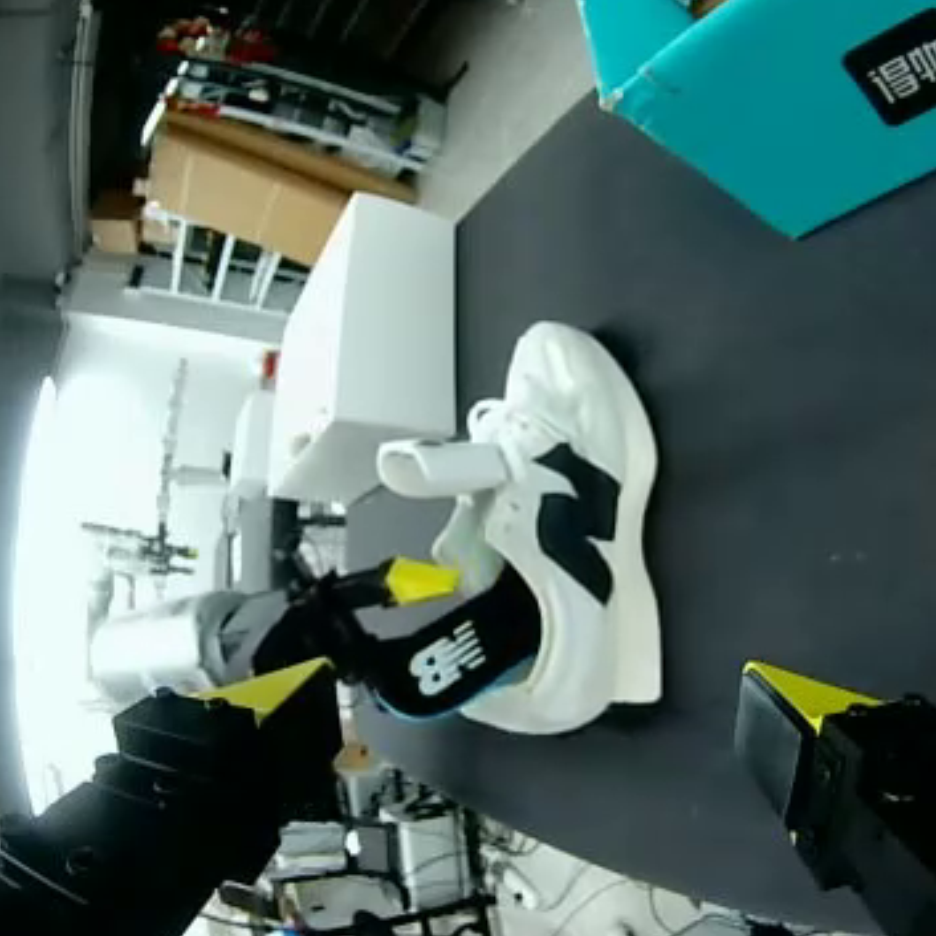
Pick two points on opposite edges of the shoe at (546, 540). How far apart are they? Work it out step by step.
Physical size ≈ 20.7 cm
Edge pixels: (499, 402), (604, 705)
Apparent size = √((604 - 499)² + (705 - 402)²) = 321 px
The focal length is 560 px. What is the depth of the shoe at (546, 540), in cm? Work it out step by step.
Distance = focal length × physical size / apparent size = 560 × 20.7 / 321 = 36.1 cm
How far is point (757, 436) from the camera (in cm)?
31.0
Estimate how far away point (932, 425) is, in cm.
22.5
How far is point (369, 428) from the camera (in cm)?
56.1
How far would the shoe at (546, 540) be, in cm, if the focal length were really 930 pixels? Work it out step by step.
Distance = focal length × physical size / apparent size = 930 × 20.7 / 321 = 60.0 cm
